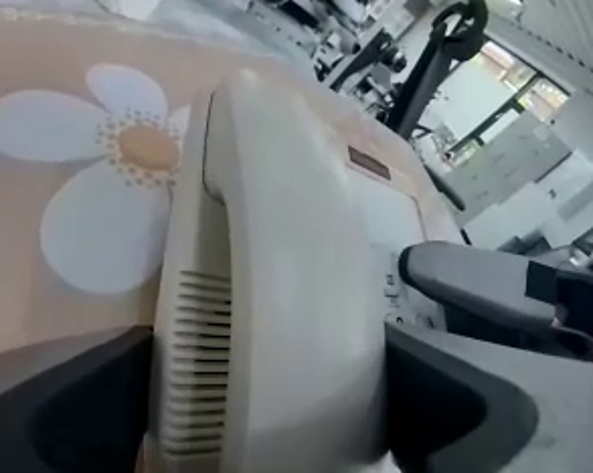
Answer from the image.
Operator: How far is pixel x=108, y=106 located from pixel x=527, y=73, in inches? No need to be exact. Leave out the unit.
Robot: 201
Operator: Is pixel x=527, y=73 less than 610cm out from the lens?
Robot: yep
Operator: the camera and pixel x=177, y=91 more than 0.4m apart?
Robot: nope
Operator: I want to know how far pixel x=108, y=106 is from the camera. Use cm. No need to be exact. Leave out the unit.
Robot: 16
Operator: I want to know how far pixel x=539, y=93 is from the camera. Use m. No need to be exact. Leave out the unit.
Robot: 3.30
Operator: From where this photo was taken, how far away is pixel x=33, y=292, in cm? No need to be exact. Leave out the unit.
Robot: 9
